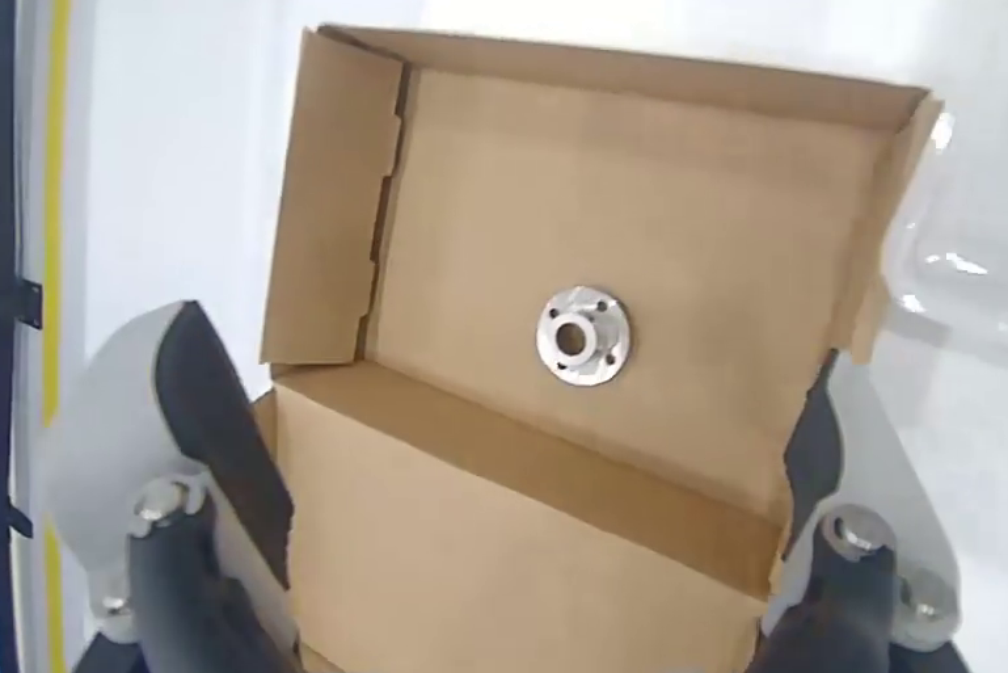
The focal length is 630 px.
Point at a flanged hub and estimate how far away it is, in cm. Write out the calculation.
Location: (583, 339)
Edge pixels: (579, 386), (588, 287)
Size in pixels = sqrt((588 - 579)^2 + (386 - 287)^2) = 99 px
Real size ≈ 5.3 cm
Distance from the camera = focal length * real size / size in pixels = 630 * 5.3 / 99 = 33.7 cm
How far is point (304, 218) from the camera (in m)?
0.358
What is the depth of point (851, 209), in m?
0.284
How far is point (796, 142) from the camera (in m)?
0.288
